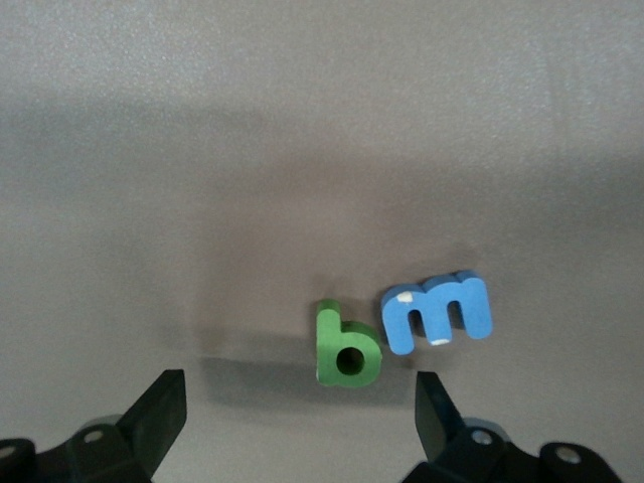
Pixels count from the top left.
Estimate how far the green letter near column 349, row 354 sits to the left or right of the gripper tips.
Answer: 2.0 centimeters right
Estimate how far the small blue letter near column 464, row 287 sits to the left or right of the gripper tips.
[A] 5.7 centimeters left
[B] 5.7 centimeters right
Answer: B
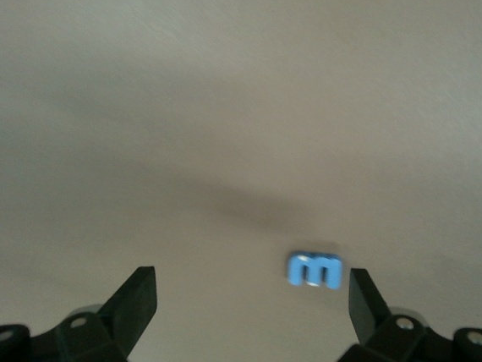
Estimate how far the small blue letter near column 305, row 264 sits to the left or right of the gripper tips.
[A] 3.4 centimeters left
[B] 3.4 centimeters right
Answer: B
